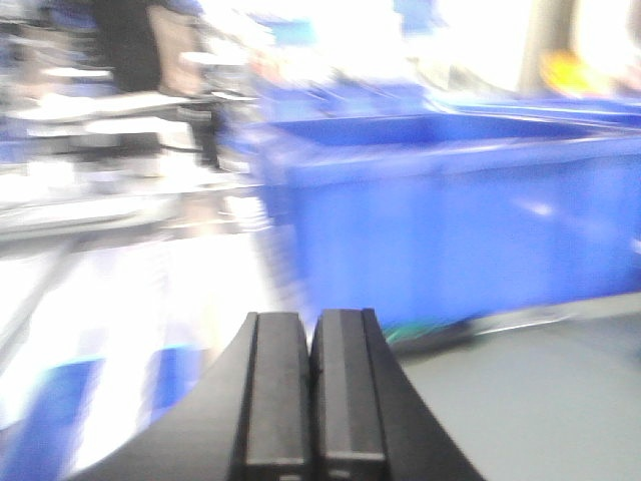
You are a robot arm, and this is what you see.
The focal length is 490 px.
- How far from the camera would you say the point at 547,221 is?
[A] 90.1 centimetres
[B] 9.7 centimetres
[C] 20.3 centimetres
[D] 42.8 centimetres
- [D]
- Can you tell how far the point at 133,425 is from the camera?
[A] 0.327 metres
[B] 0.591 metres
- [A]
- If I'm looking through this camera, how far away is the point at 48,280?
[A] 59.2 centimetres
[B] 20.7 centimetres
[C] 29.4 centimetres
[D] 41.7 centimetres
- [A]
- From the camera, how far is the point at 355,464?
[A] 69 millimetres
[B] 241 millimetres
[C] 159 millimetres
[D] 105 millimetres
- [A]
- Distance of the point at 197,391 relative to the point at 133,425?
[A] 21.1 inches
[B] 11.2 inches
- [B]
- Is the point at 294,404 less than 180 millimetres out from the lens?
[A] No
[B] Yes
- [B]
